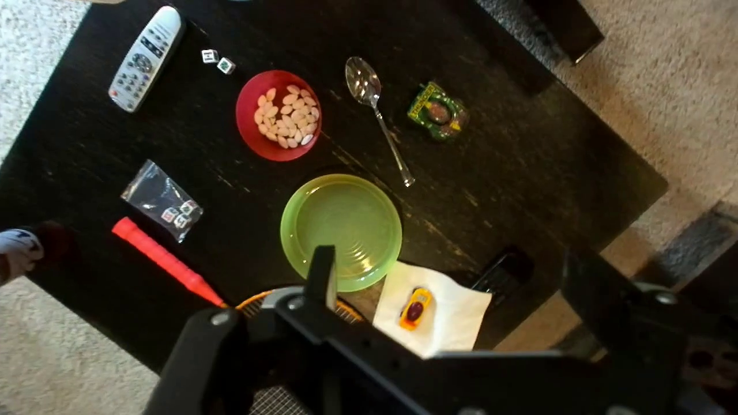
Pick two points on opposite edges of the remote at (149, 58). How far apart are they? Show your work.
Physical size ≈ 5.3 cm
Endpoints: (130, 47), (163, 67)
Size in the image = √((163 − 130)² + (67 − 47)²) = 39 px
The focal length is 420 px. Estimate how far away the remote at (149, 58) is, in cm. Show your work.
Depth = focal length × physical size ÷ size in the image = 420 × 5.3 ÷ 39 = 57.1 cm
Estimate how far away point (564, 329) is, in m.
1.06
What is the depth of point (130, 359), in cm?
127.7
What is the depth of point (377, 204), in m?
0.64
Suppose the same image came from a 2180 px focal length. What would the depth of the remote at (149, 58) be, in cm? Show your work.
Depth = focal length × physical size ÷ size in the image = 2180 × 5.3 ÷ 39 = 296.3 cm
